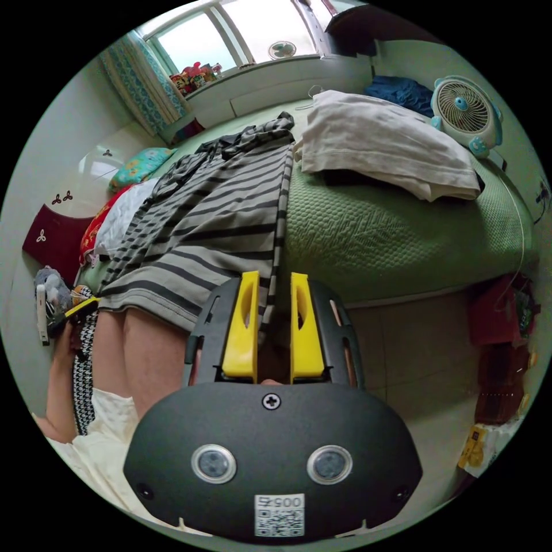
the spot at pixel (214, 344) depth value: 7 cm
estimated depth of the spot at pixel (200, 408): 4 cm
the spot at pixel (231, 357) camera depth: 6 cm
